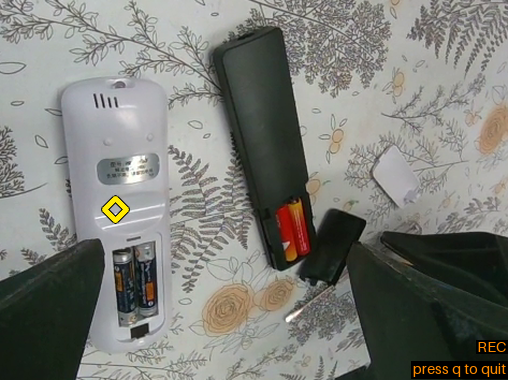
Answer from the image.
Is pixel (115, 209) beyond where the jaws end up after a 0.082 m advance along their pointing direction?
nope
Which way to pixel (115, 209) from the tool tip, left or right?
left
